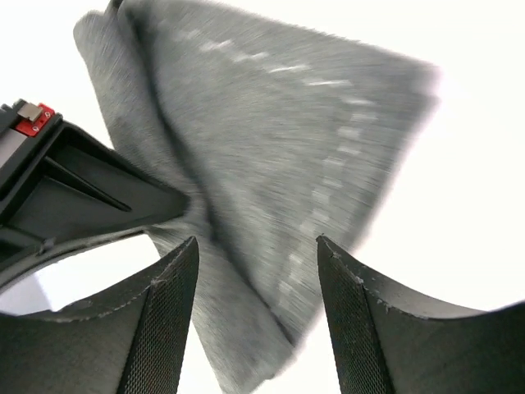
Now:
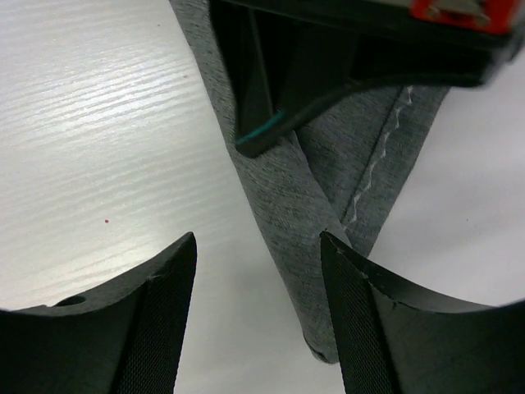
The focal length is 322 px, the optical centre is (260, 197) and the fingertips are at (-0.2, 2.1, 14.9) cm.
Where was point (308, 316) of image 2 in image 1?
[244, 359]
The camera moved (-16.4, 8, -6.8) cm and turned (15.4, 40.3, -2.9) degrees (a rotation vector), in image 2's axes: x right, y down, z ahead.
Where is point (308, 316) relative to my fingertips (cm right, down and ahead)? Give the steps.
Match in image 1: (244, 359)
Lens distortion: small
Without the rotation = (244, 359) rotated by (-15.4, -40.3, 2.9) degrees = (-115, 598)
Disparity in x = -115 - 308 = -423 px
Pixels from centre = -115 - 260 = -375 px
Depth = (focal length × move right - pixels from centre × move ahead) / disparity = (322 × (-16.4) - (-375) × (-6.8)) / (-423) = (-5280.8 - 2550) / (-423) = -7830.8 / (-423) = 18.5 cm
Right of the camera = (x - centre x) × depth / focal length = (308 - 260) × 18.5 / 322 = 2.8 cm
Down from the camera = (y - centre y) × depth / focal length = (316 - 197) × 18.5 / 322 = 6.8 cm
Offset = (right, down, depth) - fingertips = (2.8, 6.8, 18.5) - (-0.2, 2.1, 14.9) = (3.0, 4.7, 3.6) cm
Would closing now pinch that exact spot? no
